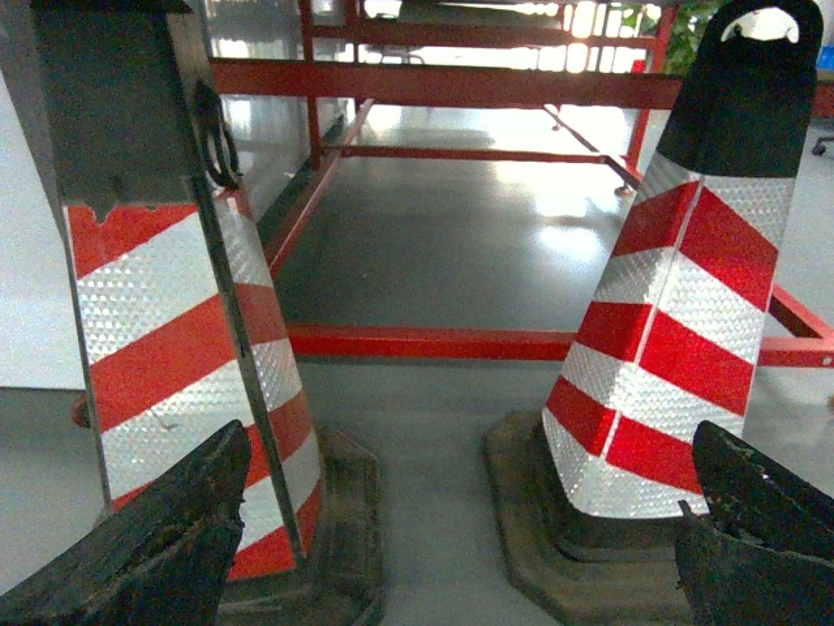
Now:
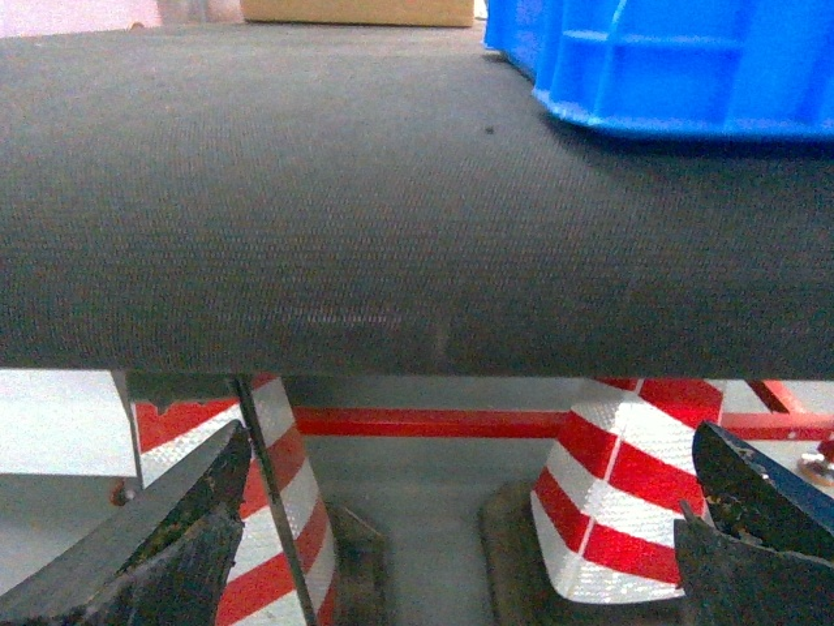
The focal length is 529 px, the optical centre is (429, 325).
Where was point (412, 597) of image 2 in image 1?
[409, 521]
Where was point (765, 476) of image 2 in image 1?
on the gripper
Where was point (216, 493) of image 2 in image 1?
on the gripper
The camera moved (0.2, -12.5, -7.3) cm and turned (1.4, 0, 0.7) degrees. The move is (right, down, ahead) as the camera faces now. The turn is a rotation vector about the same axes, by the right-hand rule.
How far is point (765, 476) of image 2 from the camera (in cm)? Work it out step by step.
Same point in image 1: it moves with the camera, so can't triangulate
Depth ≈ 8.1 cm
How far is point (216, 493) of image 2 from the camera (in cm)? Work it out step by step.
Same point in image 1: it moves with the camera, so can't triangulate
Depth ≈ 8.5 cm
